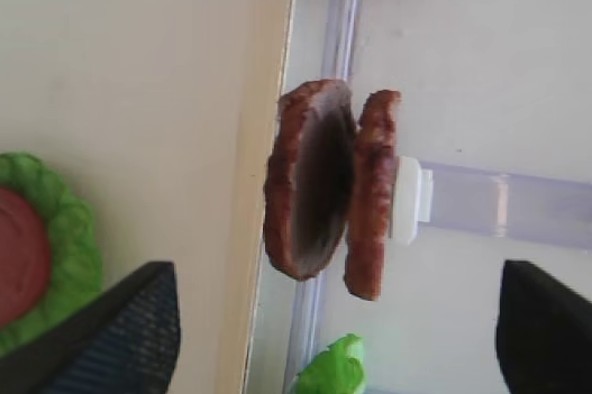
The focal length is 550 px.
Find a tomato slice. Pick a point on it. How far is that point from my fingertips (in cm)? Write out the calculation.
Where the fingertips would meet: pixel (337, 296), depth ≈ 12.2 cm
Tomato slice: pixel (12, 240), depth ≈ 28.0 cm
Forward = object depth − fingertip depth = 28.0 − 12.2 = 15.8 cm
Right of the fingertips ≈ -16.5 cm
Down from the fingertips ≈ 0.4 cm
Total distance = √(forward² + right² + down²) = √(15.8² + (-16.5)² + 0.4²) = 22.8 cm
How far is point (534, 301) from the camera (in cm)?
10.2
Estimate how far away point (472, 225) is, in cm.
28.7
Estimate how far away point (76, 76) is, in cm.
30.3
